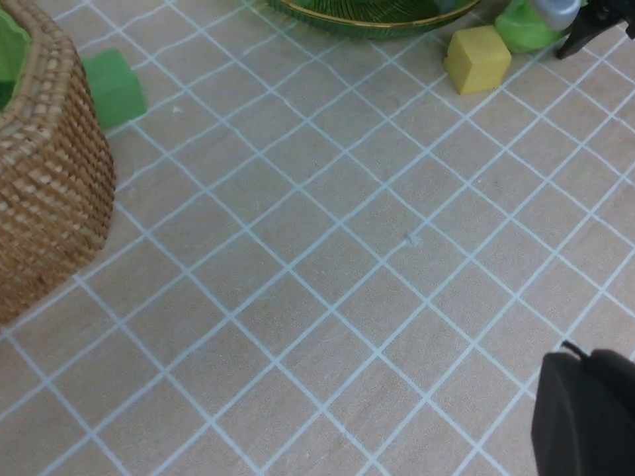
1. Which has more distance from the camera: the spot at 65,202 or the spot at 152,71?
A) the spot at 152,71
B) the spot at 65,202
A
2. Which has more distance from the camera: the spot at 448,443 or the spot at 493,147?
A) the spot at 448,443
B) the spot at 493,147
B
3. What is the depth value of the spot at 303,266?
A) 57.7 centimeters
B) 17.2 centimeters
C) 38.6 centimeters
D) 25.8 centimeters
C
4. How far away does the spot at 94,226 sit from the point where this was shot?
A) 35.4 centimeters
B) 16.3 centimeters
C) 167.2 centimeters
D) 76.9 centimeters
A
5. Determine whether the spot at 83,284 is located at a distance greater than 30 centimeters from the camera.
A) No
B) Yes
B
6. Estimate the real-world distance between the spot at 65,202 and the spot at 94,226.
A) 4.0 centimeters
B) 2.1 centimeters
A
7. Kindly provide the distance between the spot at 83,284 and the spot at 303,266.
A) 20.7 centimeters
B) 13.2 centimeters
B
